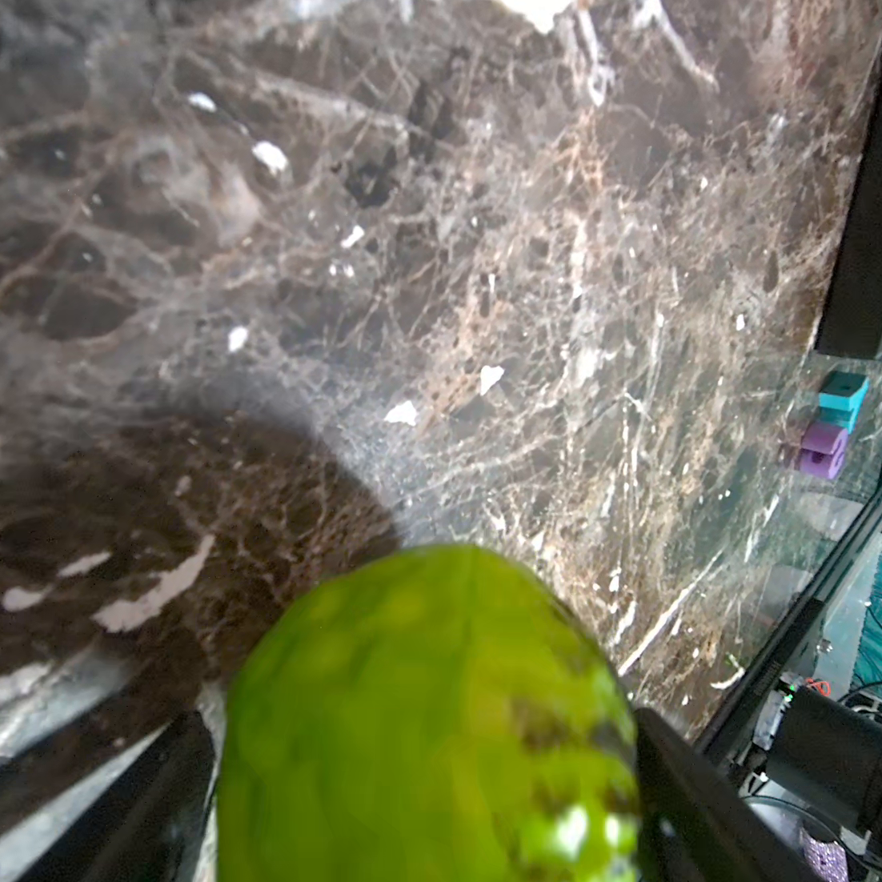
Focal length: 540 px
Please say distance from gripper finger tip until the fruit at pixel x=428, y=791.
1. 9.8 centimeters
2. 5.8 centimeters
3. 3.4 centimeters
3. 3.4 centimeters
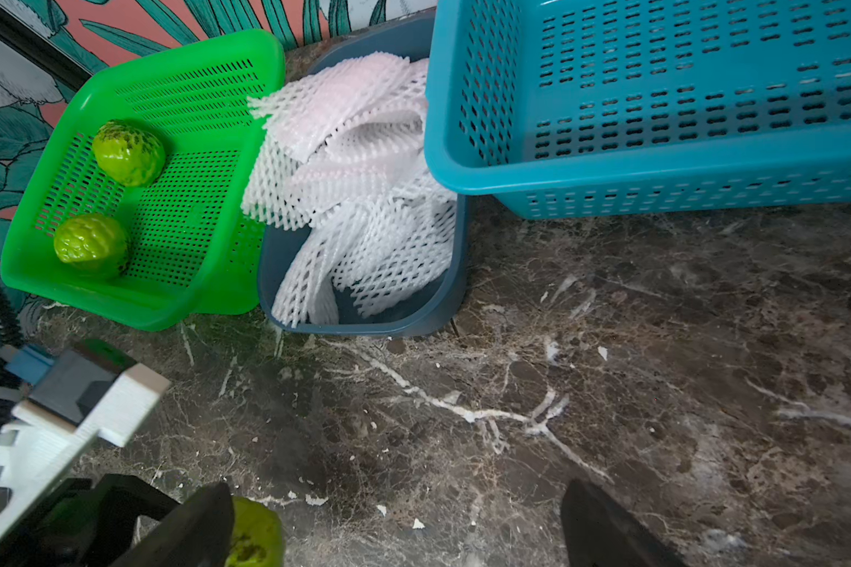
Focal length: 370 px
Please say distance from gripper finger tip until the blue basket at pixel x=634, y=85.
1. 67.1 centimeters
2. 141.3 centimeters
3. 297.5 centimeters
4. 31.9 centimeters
4. 31.9 centimeters
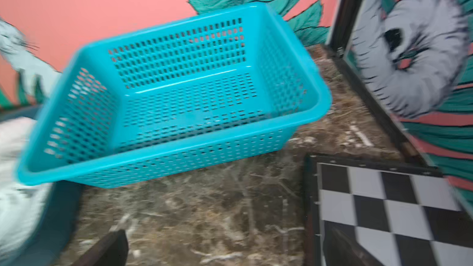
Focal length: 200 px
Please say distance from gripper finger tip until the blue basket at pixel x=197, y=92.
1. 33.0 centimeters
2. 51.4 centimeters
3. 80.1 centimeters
1. 33.0 centimeters
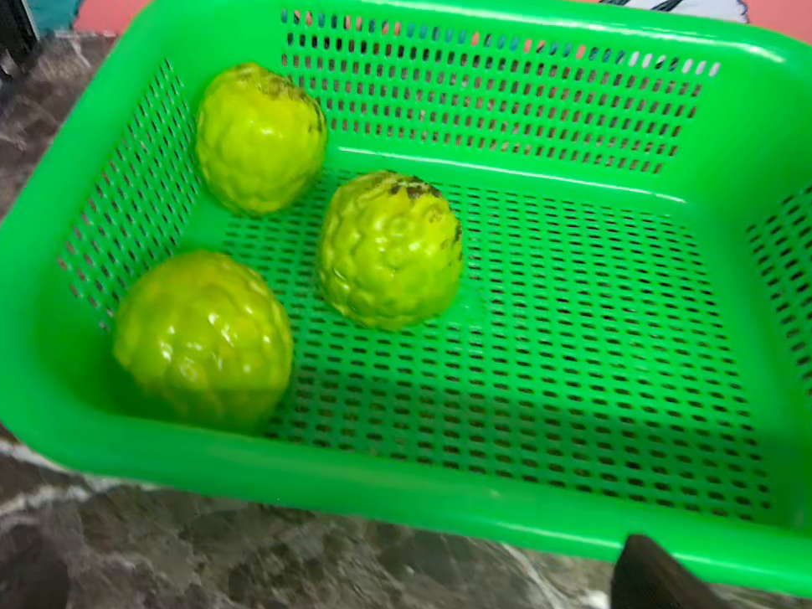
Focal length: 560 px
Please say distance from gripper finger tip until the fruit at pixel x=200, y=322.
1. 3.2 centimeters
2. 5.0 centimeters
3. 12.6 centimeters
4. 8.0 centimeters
3. 12.6 centimeters
